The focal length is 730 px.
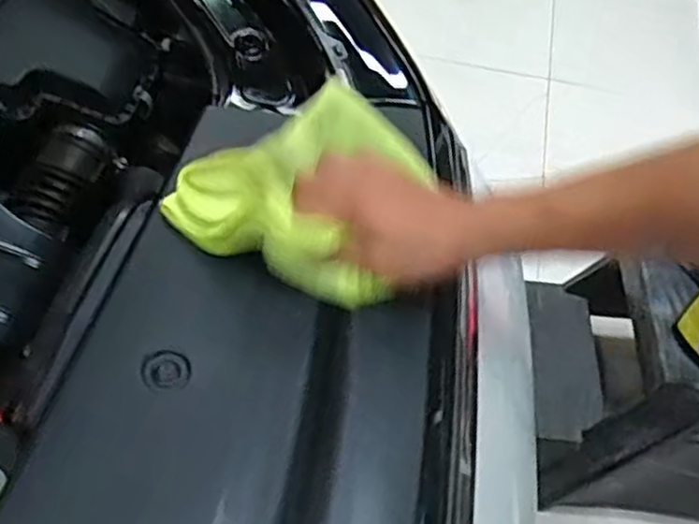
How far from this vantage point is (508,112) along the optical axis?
6.773ft

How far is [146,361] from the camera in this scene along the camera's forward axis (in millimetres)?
493

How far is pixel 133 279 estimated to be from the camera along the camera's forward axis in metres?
0.580

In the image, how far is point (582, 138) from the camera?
236.6 cm

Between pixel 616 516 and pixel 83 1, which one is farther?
pixel 616 516

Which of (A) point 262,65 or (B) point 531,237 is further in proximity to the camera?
(A) point 262,65

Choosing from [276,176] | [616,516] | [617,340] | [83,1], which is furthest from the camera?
[617,340]

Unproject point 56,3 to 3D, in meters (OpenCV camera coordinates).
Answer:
(-0.324, -0.286, 0.812)

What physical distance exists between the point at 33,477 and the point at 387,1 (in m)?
2.329

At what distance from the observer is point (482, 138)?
6.870ft

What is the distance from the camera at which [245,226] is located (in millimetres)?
522

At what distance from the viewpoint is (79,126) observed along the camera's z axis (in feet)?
2.534

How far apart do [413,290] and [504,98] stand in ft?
5.457

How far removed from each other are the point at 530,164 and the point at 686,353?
1.084 m

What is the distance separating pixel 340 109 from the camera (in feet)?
1.967

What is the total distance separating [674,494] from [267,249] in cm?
111.0

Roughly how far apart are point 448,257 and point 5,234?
15.78 inches

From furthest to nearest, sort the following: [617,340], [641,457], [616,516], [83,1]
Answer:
1. [617,340]
2. [616,516]
3. [641,457]
4. [83,1]

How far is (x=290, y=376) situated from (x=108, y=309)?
0.572 ft

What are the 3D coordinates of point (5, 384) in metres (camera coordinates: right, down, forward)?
(-0.292, 0.104, 0.623)

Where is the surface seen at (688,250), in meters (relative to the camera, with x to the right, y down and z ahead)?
(0.203, -0.007, 0.441)

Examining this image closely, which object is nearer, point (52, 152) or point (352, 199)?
point (352, 199)

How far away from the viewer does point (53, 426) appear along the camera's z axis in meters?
0.520
